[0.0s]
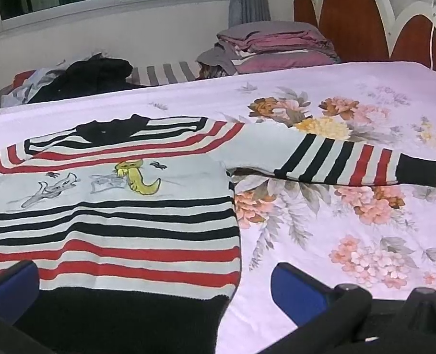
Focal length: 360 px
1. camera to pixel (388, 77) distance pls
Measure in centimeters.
Approx. 89.3 centimetres.
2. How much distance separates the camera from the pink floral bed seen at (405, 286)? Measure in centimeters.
Approx. 35.8 centimetres.
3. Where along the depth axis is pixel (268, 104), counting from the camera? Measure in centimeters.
Approx. 78.9 centimetres.
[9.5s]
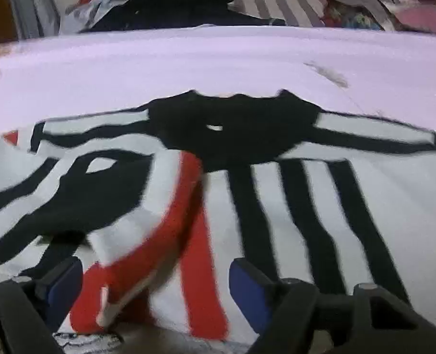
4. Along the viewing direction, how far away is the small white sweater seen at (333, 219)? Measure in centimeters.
Approx. 22.2 centimetres.
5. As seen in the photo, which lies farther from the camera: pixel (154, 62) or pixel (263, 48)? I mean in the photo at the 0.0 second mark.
Pixel (154, 62).
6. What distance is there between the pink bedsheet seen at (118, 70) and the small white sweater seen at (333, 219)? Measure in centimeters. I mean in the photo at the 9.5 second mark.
Approx. 31.2 centimetres.
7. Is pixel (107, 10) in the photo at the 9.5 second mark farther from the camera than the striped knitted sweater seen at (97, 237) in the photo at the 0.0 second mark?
Yes.
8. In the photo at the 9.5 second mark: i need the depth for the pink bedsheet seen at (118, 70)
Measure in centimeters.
Approx. 40.9 centimetres.
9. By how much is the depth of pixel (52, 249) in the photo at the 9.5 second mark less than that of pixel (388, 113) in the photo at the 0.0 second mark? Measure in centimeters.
51.3 centimetres.
